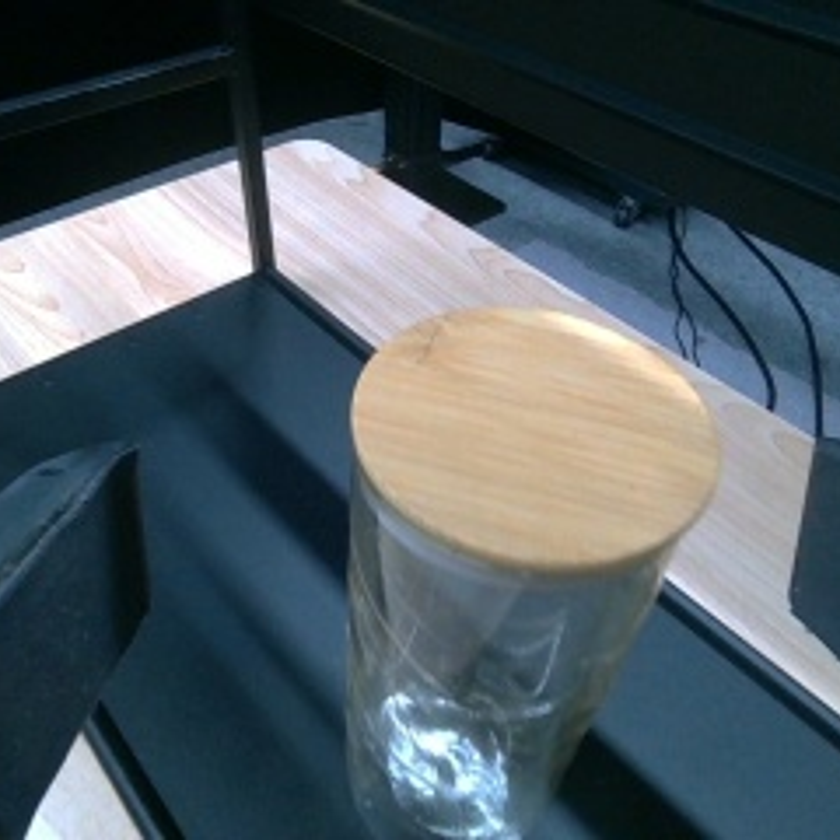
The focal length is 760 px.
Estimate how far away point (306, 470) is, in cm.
33.5
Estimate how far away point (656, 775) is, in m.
0.25
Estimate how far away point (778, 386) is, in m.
1.35
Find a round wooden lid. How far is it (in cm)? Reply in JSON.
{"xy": [537, 446], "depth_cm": 13.5}
